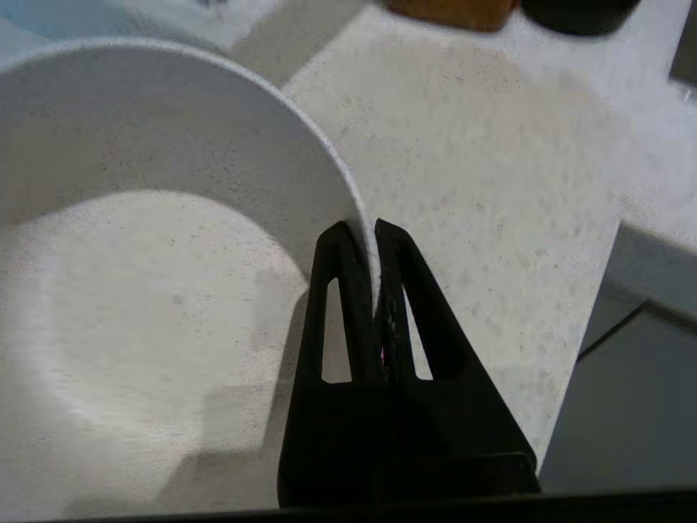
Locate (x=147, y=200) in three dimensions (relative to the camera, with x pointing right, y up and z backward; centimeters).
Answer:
(-7.1, 2.1, -16.4)

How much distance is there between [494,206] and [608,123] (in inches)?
3.39

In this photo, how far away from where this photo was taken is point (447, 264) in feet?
0.618

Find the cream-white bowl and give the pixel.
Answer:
(86,290)

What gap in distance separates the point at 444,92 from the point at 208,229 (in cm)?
14.7

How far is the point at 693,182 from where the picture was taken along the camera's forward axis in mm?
218

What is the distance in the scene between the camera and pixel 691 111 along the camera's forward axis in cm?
24.4

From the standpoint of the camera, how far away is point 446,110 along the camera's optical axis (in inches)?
9.35

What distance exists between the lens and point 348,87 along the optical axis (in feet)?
0.800

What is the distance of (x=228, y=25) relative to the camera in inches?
7.93

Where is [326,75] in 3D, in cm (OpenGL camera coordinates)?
(-1.2, 9.7, -24.8)

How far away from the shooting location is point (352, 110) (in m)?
0.235

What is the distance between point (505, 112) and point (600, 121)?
0.153ft

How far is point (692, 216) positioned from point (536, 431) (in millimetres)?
127

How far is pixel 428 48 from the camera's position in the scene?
26.3 cm
